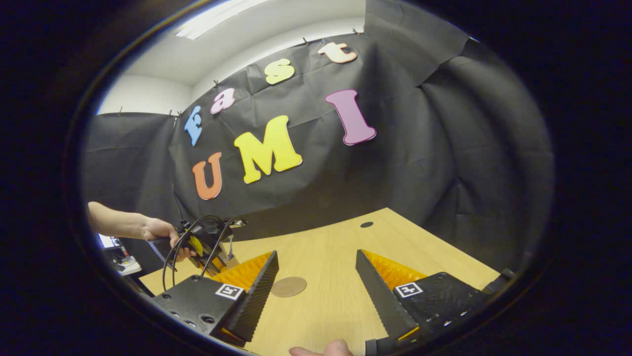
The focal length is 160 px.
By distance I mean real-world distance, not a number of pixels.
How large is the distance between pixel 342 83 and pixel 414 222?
89.2cm

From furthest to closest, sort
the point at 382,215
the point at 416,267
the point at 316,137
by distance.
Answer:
the point at 316,137 → the point at 382,215 → the point at 416,267

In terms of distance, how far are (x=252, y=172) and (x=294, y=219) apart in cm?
35.9

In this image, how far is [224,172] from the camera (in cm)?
85.5

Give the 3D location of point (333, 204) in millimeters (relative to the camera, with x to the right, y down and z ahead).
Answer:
(75, 118, 727)

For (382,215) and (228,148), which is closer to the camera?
(382,215)

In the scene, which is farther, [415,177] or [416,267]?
[415,177]

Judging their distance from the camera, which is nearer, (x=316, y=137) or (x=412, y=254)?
(x=412, y=254)

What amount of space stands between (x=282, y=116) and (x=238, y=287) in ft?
2.87

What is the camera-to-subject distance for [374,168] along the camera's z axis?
675mm

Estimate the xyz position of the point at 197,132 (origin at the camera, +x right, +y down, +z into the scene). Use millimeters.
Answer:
(-1001, -476, 966)

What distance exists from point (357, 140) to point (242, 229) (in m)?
0.83

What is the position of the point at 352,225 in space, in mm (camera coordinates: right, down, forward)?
(146, 202, 629)

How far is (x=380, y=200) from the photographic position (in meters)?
0.69

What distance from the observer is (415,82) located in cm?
54.6

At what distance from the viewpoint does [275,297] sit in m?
0.27

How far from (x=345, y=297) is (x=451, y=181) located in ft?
2.38

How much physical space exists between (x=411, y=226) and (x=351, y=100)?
67.3cm

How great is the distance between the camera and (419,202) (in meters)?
0.63

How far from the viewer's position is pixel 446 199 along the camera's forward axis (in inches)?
22.84

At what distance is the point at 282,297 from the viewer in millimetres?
262

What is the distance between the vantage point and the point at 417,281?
0.06 m

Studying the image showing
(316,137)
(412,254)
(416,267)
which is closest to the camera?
(416,267)
